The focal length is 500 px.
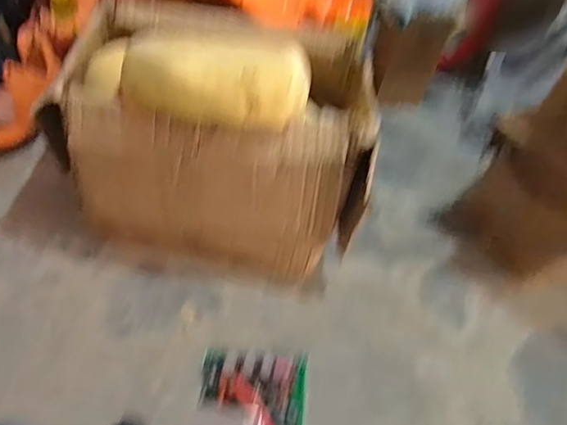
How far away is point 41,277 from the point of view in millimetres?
1105

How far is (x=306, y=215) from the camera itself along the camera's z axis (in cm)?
106.5

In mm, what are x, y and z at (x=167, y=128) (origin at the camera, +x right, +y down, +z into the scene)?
(-230, -165, 959)

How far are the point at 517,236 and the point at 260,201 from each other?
63.8 centimetres

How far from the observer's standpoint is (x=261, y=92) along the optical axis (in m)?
0.915

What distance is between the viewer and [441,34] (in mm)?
1550

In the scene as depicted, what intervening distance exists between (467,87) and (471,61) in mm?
87

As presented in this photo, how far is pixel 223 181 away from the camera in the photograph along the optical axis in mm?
1029

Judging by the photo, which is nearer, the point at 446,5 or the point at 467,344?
the point at 467,344

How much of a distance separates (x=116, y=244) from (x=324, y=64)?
65.5 cm

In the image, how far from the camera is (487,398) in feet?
3.542

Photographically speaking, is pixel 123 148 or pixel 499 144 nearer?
pixel 123 148

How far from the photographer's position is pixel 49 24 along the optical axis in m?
1.505

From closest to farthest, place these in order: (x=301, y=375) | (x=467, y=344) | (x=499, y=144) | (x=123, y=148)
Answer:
(x=301, y=375) → (x=123, y=148) → (x=467, y=344) → (x=499, y=144)

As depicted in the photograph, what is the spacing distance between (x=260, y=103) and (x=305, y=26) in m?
0.574

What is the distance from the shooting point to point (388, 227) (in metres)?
1.398

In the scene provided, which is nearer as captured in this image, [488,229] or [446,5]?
[488,229]

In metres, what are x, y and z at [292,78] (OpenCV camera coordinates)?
(0.011, -0.244, 0.929)

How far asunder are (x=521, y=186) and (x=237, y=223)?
663mm

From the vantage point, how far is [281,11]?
1.358m

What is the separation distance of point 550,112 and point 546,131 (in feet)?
0.131

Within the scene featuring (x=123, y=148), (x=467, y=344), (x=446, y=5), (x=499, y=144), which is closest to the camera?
(x=123, y=148)

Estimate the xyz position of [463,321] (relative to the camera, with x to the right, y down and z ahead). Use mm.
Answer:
(397, 248, 1175)
